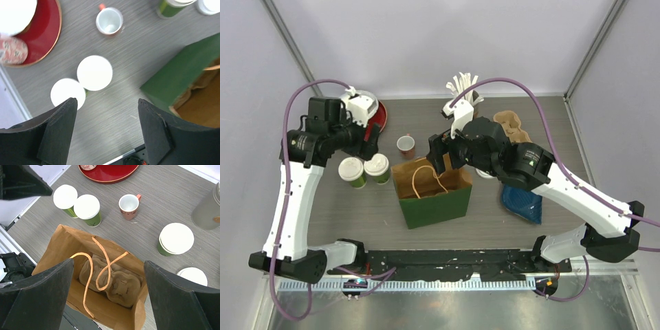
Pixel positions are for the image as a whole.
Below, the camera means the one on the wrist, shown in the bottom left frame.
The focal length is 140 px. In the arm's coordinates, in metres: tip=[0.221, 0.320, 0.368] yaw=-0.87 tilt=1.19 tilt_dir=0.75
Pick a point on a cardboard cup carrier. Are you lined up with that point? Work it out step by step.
Cardboard cup carrier: at (113, 280)
Going straight down, the gripper lands at: (123, 282)
Offset right in the image ~ -0.033 m
Offset up in the image ~ 0.006 m
Image right, in the arm's axes = (cos(yaw), sin(yaw)) = (cos(-0.87), sin(-0.87)) = (0.645, -0.764)
Image up, in the arm's axes = (-sin(yaw), cos(yaw)) = (0.764, 0.645)
Move = offset right * image right + offset up * image up = -0.033 * (0.645, -0.764) + 0.006 * (0.764, 0.645) = (-0.017, 0.029) m
Goal = tip + move = (0.221, 0.320) + (-0.017, 0.029) = (0.204, 0.349) m
Distance to move = sqrt((-0.017)**2 + 0.029**2) = 0.034 m
Lined up (within 0.02 m)? 0.034 >= 0.02, so no
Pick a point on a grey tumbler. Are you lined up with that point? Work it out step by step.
Grey tumbler: at (208, 209)
Going straight down, the gripper lands at: (123, 282)
Offset right in the image ~ 0.277 m
Offset up in the image ~ 0.212 m
Image right, in the arm's axes = (cos(yaw), sin(yaw)) = (cos(-0.87), sin(-0.87)) = (0.645, -0.764)
Image up, in the arm's axes = (-sin(yaw), cos(yaw)) = (0.764, 0.645)
Move = offset right * image right + offset up * image up = 0.277 * (0.645, -0.764) + 0.212 * (0.764, 0.645) = (0.341, -0.075) m
Goal = tip + move = (0.221, 0.320) + (0.341, -0.075) = (0.562, 0.245) m
Distance to move = sqrt(0.341**2 + (-0.075)**2) = 0.349 m
Lined up (within 0.02 m)? 0.349 >= 0.02, so no
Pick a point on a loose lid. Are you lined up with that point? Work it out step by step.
Loose lid: at (192, 275)
Going straight down, the gripper lands at: (123, 282)
Offset right in the image ~ 0.226 m
Offset up in the image ~ 0.018 m
Image right, in the arm's axes = (cos(yaw), sin(yaw)) = (cos(-0.87), sin(-0.87)) = (0.645, -0.764)
Image up, in the arm's axes = (-sin(yaw), cos(yaw)) = (0.764, 0.645)
Move = offset right * image right + offset up * image up = 0.226 * (0.645, -0.764) + 0.018 * (0.764, 0.645) = (0.160, -0.161) m
Goal = tip + move = (0.221, 0.320) + (0.160, -0.161) = (0.381, 0.159) m
Distance to move = sqrt(0.160**2 + (-0.161)**2) = 0.227 m
Lined up (within 0.02 m)? 0.227 >= 0.02, so no
